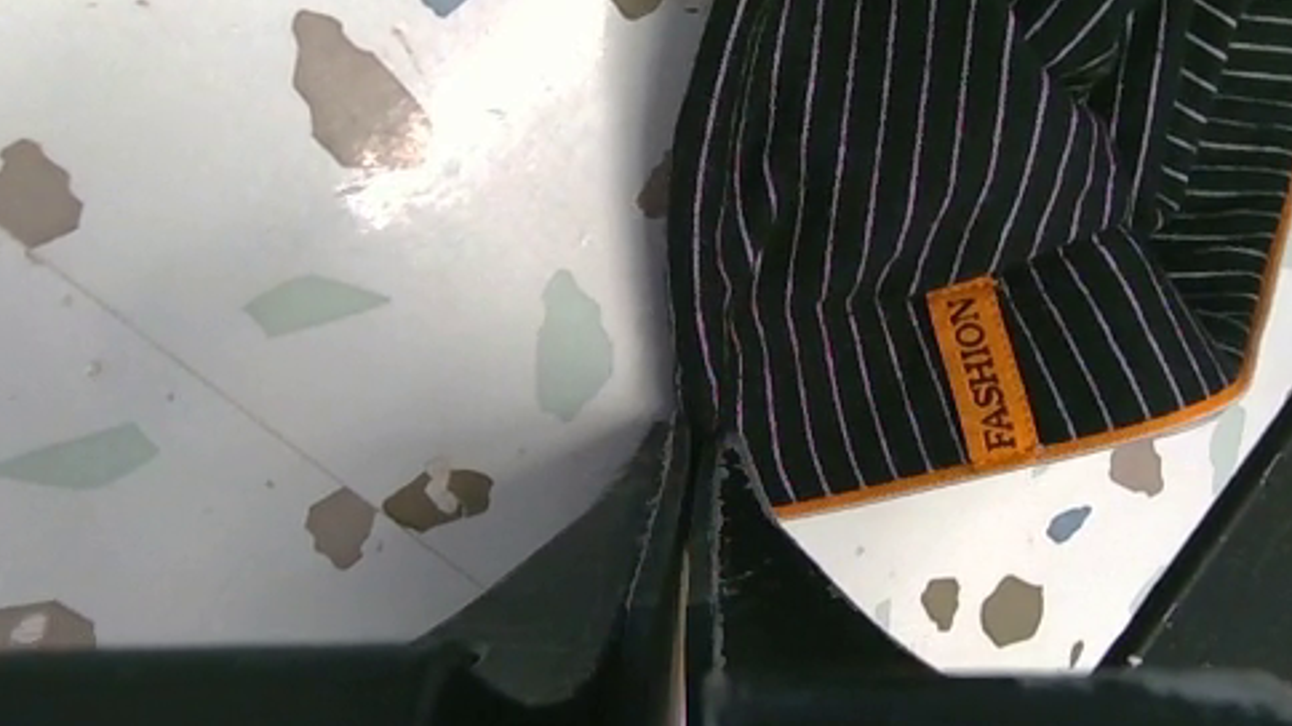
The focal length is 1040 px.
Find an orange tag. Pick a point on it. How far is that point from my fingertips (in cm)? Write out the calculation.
Where the fingertips would meet: pixel (696, 453), depth ≈ 14.8 cm
Orange tag: pixel (978, 372), depth ≈ 15.3 cm
Ahead = object depth - fingertip depth = 15.3 - 14.8 = 0.5 cm
Right of the fingertips ≈ 4.1 cm
Down from the fingertips ≈ -1.1 cm
Total distance = √(ahead² + right² + down²) = √(0.5² + 4.1² + (-1.1)²) = 4.3 cm
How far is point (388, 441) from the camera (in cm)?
13.0
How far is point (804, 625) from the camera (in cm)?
7.9
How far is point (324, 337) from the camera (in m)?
0.123
